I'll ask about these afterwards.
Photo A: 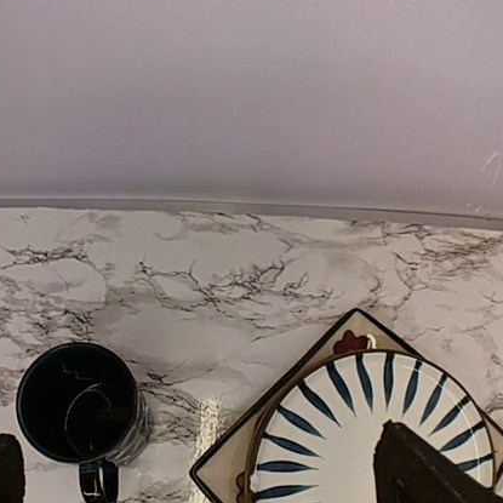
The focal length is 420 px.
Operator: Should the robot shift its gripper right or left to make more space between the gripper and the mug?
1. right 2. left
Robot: 1
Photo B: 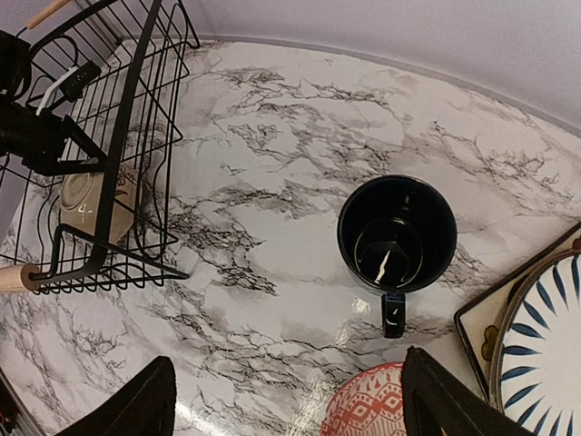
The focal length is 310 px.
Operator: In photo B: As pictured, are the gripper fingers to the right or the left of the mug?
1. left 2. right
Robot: 1
